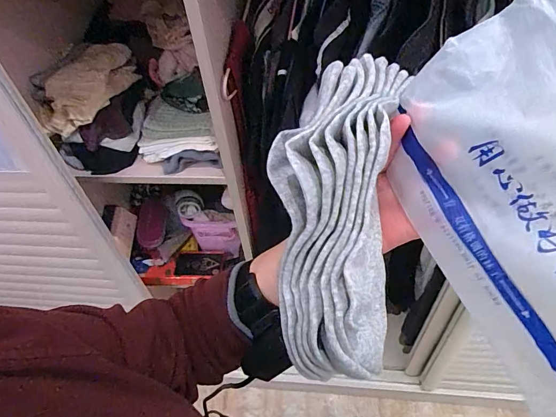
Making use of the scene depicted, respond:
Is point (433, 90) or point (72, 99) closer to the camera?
point (433, 90)

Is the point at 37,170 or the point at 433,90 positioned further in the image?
the point at 37,170

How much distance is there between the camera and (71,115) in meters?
0.715

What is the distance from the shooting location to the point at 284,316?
0.247 metres

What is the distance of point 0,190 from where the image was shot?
70.1 centimetres

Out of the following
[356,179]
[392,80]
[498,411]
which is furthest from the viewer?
[498,411]

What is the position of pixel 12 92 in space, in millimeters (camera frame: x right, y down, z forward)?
(-367, -161, 522)

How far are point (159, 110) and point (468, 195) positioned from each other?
2.222 ft

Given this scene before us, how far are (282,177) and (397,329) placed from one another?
4.097 ft

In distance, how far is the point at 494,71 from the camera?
0.773 feet

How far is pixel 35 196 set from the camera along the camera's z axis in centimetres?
70.3

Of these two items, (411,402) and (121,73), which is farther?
(411,402)

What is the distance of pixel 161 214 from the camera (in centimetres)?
110.3

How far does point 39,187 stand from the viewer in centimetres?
67.9

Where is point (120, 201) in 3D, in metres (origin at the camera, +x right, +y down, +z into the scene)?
(-0.417, -0.018, 0.999)

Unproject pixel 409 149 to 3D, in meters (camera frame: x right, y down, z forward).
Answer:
(0.091, -0.040, 0.260)

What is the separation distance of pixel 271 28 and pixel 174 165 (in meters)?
0.311

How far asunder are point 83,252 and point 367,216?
2.517ft

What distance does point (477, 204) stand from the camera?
238 millimetres

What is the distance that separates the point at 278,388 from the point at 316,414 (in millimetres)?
153

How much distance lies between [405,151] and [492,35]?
87 mm

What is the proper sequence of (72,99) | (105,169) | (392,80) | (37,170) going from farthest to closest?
(105,169)
(72,99)
(37,170)
(392,80)

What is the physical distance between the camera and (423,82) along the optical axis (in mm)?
248
